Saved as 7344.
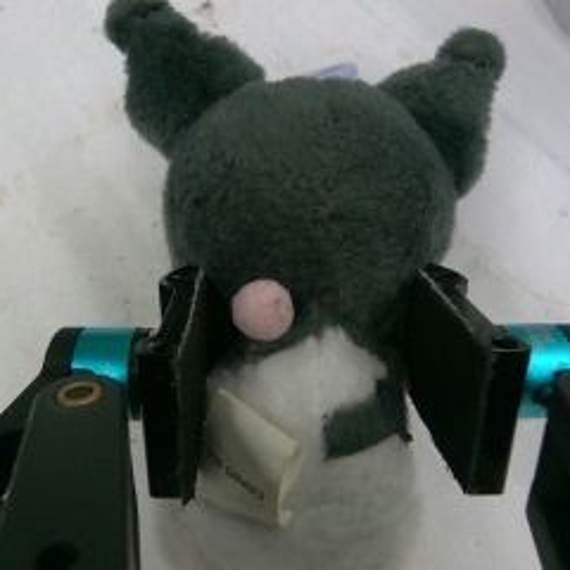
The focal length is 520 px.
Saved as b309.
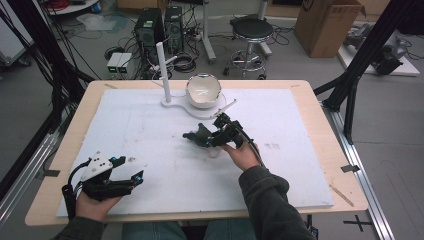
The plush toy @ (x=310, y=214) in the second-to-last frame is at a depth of three inches.
